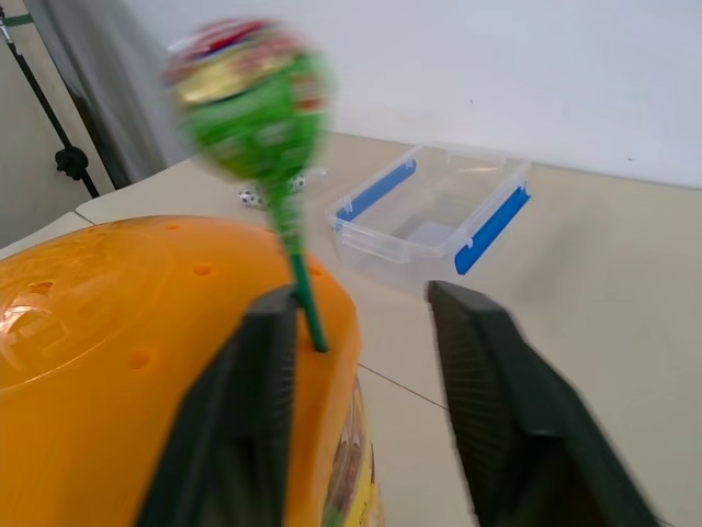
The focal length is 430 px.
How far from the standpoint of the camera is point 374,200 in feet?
1.524

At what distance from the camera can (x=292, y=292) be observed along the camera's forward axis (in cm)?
8.8

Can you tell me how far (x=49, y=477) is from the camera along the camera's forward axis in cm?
7.5

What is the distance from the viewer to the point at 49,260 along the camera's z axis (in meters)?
0.118

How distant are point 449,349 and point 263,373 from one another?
0.039 metres

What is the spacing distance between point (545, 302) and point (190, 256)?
31.8cm

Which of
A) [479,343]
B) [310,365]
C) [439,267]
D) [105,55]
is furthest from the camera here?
[105,55]

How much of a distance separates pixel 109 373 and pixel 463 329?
72 mm

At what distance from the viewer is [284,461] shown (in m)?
0.069

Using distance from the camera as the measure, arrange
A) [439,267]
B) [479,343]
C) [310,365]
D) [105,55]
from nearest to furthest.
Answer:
[479,343] → [310,365] → [439,267] → [105,55]

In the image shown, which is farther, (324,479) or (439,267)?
(439,267)

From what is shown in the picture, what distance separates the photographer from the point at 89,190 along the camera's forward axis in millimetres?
1043

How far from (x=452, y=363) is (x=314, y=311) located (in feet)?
0.102

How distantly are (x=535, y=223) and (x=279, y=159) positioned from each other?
410 millimetres

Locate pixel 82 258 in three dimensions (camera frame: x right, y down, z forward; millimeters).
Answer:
(-72, -1, 118)

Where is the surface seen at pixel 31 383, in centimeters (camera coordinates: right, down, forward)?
(-6.4, 2.5, 8.8)

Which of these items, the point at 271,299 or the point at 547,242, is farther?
the point at 547,242

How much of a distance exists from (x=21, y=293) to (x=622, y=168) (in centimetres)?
56.3

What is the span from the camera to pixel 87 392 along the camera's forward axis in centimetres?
8.6

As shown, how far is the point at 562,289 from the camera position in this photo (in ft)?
1.200

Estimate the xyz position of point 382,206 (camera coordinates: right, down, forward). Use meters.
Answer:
(0.041, -0.061, 0.473)

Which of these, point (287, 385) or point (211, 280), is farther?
point (211, 280)

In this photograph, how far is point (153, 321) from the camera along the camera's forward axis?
9.9 cm
